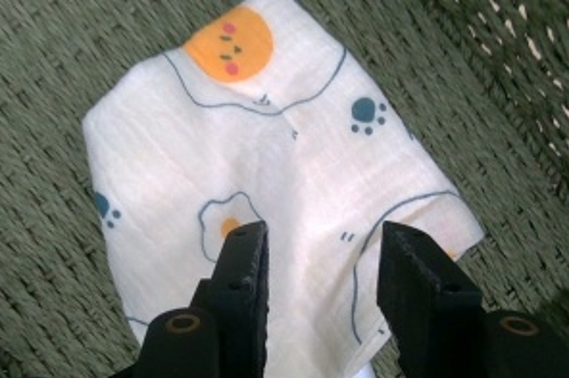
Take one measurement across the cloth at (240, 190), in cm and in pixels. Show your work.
Actual size ≈ 14.4 cm
Opposite edges: (144, 62), (368, 359)
Apparent size = √((368 - 144)² + (359 - 62)²) = 372 px
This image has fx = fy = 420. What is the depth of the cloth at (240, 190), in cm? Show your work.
Distance from the camera = focal length × actual size / apparent size = 420 × 14.4 / 372 = 16.3 cm
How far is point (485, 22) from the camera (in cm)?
16.4
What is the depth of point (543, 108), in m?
0.17
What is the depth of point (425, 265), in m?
0.08
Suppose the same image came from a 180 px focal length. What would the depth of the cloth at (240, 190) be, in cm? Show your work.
Distance from the camera = focal length × actual size / apparent size = 180 × 14.4 / 372 = 7.0 cm
